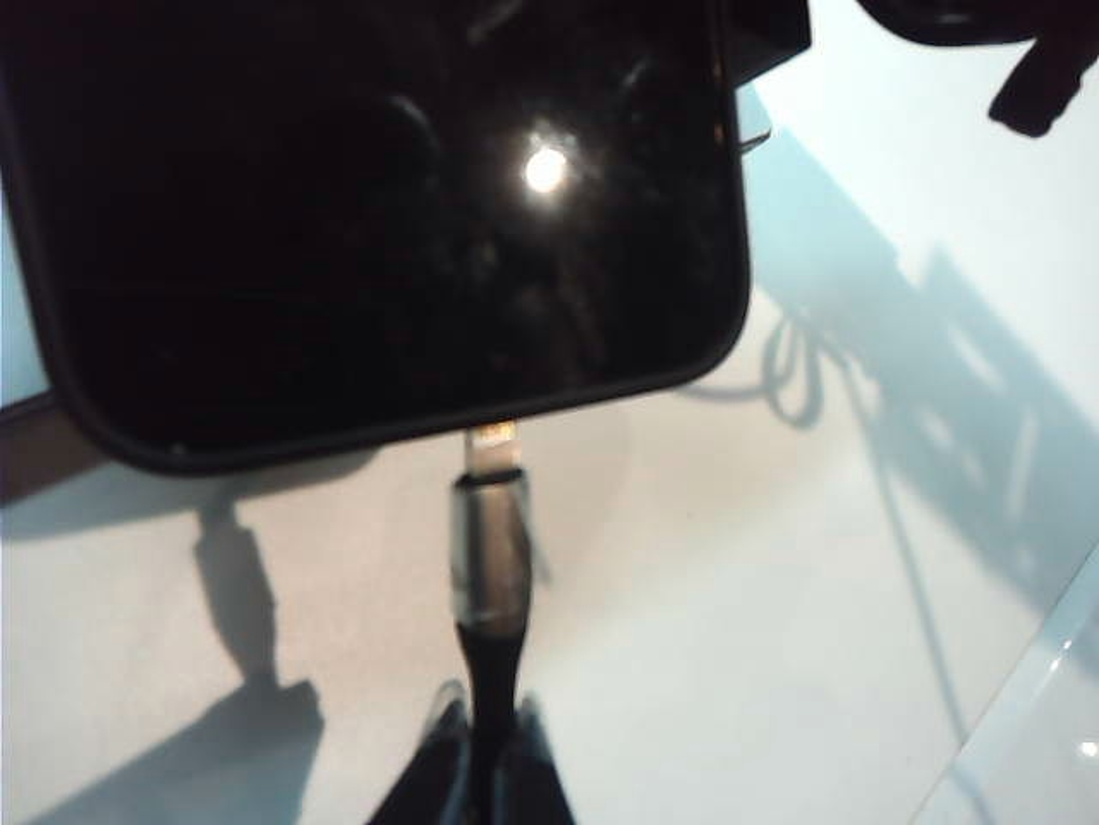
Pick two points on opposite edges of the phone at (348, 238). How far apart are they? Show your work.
Physical size ≈ 7.9 cm
Endpoints: (16, 238), (747, 238)
Size in the image = 747 − 16 = 731 px
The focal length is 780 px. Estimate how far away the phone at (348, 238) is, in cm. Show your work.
Depth = focal length × physical size ÷ size in the image = 780 × 7.9 ÷ 731 = 8.4 cm
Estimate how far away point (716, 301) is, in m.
0.10
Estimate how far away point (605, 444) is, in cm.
20.3
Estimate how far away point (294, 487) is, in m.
0.16
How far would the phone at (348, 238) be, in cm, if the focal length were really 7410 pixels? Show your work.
Depth = focal length × physical size ÷ size in the image = 7410 × 7.9 ÷ 731 = 80.1 cm
